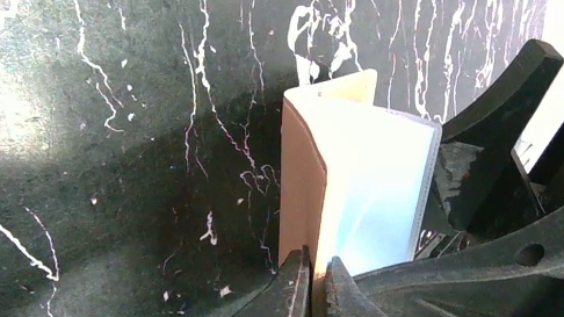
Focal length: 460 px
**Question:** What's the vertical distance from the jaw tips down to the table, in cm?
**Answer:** Roughly 6.0 centimeters

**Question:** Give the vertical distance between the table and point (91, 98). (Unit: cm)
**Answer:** Roughly 0.0 centimeters

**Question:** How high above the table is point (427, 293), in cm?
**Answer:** Roughly 8.8 centimeters

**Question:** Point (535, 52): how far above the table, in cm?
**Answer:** Roughly 9.2 centimeters

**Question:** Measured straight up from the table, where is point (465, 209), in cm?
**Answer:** Roughly 7.4 centimeters

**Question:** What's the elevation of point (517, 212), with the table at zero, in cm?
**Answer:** Roughly 10.2 centimeters

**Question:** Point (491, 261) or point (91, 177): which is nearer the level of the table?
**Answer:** Point (91, 177)

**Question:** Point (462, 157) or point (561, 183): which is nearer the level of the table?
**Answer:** Point (462, 157)

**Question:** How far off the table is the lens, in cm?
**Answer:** Roughly 13.4 centimeters

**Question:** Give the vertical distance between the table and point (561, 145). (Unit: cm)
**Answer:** Roughly 11.0 centimeters

